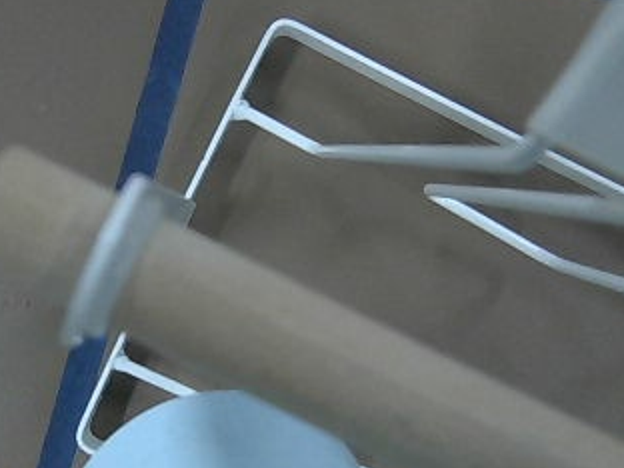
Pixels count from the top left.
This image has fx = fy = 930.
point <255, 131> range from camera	0.27 m
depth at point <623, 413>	0.28 m
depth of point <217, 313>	0.09 m
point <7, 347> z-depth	0.26 m
